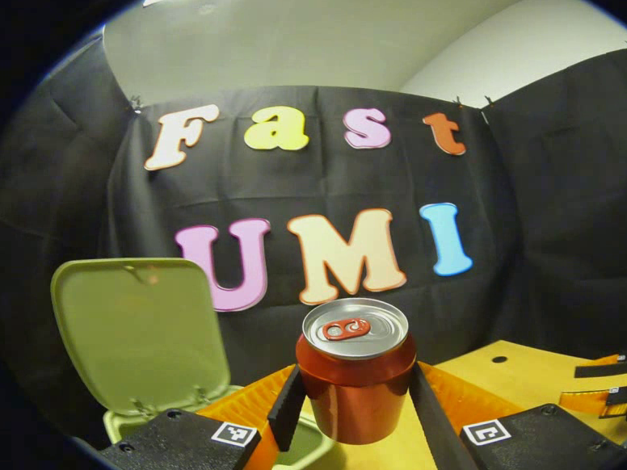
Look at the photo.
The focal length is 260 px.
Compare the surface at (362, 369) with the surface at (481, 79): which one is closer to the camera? the surface at (362, 369)
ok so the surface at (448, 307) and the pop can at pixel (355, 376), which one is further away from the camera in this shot the surface at (448, 307)
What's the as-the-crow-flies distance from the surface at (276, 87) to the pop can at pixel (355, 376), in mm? 1199 millimetres
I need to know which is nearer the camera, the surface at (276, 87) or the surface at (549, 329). the surface at (549, 329)
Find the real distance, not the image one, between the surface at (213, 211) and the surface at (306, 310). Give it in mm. 442 millimetres
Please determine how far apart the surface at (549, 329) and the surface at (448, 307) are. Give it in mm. 485 millimetres
